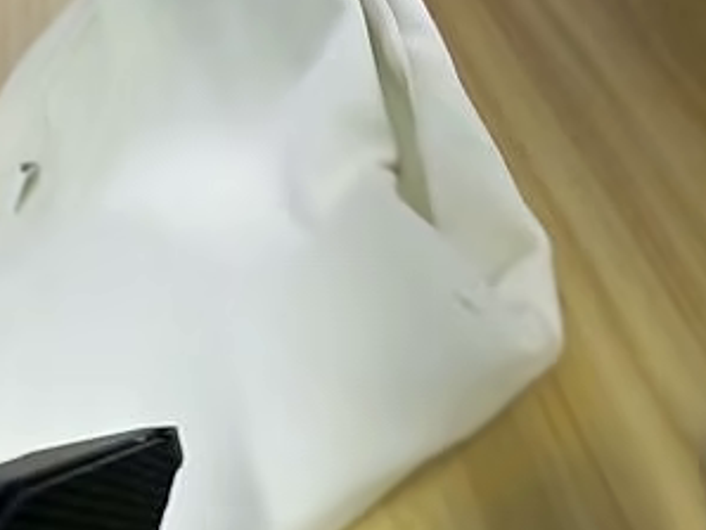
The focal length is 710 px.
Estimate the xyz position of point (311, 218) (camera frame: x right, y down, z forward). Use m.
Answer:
(-0.009, -0.010, 0.160)

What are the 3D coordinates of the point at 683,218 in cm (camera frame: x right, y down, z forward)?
(5.7, -0.8, 12.0)

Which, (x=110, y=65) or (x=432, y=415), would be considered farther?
(x=110, y=65)

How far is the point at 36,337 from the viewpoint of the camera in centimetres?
21.4

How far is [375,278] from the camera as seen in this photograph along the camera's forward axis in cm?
14.5

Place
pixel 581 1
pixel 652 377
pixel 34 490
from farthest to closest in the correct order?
1. pixel 581 1
2. pixel 652 377
3. pixel 34 490

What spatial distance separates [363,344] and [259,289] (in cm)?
3.3

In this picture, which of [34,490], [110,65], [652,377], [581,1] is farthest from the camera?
[110,65]

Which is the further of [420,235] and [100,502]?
[420,235]

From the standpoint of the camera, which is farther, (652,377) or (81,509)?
(652,377)

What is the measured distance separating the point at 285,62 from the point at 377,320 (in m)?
0.079

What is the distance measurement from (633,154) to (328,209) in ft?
0.209

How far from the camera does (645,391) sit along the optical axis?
11.0 cm

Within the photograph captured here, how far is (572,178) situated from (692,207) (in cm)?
2.4

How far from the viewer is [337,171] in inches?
6.37

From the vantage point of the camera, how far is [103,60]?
0.817 ft

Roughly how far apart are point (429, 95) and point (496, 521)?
0.295 feet

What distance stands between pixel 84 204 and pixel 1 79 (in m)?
0.118

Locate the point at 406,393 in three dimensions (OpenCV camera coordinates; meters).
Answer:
(0.010, 0.024, 0.132)

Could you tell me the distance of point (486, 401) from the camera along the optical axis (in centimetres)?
12.4

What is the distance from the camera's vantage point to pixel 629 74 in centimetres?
14.0

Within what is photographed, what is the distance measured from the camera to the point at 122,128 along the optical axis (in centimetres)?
22.8

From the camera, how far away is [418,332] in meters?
0.135
